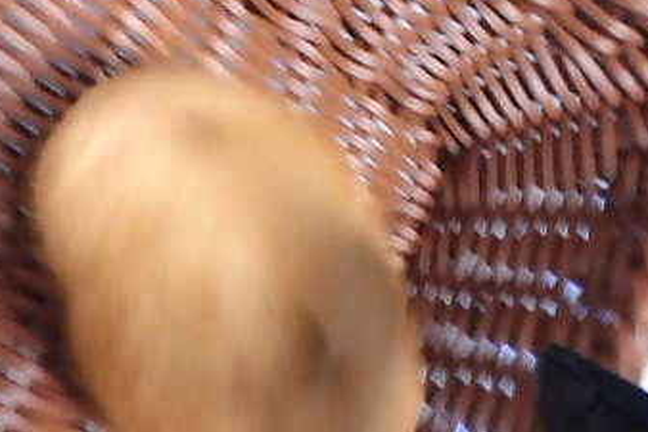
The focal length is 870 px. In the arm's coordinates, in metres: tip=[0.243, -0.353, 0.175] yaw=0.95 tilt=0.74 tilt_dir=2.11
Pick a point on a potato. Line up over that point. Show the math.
Potato: pixel (231, 310)
Going straight down, the gripper lands at: (149, 410)
Offset right in the picture ≈ 0.015 m
Offset up in the picture ≈ 0.020 m
Picture right, in the arm's axes = (cos(yaw), sin(yaw)) = (cos(0.95), sin(0.95)) = (0.582, 0.813)
Picture up, in the arm's axes = (-sin(yaw), cos(yaw)) = (-0.813, 0.582)
Move = offset right × picture right + offset up × picture up = 0.015 × (0.582, 0.813) + 0.020 × (-0.813, 0.582) = (-0.008, 0.024) m
Target = tip + move = (0.243, -0.353) + (-0.008, 0.024) = (0.235, -0.329) m
Distance to move = √((-0.008)² + 0.024²) = 0.025 m
Lined up to begin with (within 0.02 m)? 0.025 ≥ 0.02, so no
